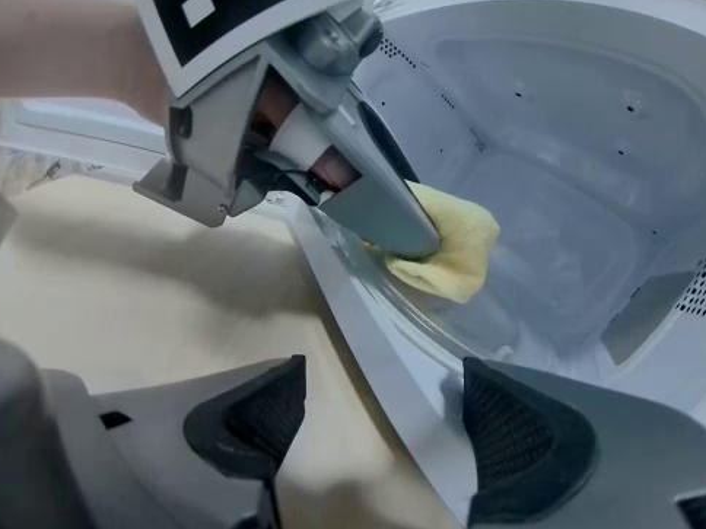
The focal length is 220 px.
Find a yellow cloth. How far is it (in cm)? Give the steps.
Pixel: (452, 273)
Endpoints: (428, 291), (457, 198)
Size in pixels = sqrt((457 - 428)**2 + (291 - 198)**2) = 97 px
Actual size ~ 6.3 cm
Depth = focal length * actual size / size in pixels = 220 * 6.3 / 97 = 14.3 cm
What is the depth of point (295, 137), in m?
0.094
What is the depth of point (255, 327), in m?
0.123
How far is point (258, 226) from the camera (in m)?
0.206
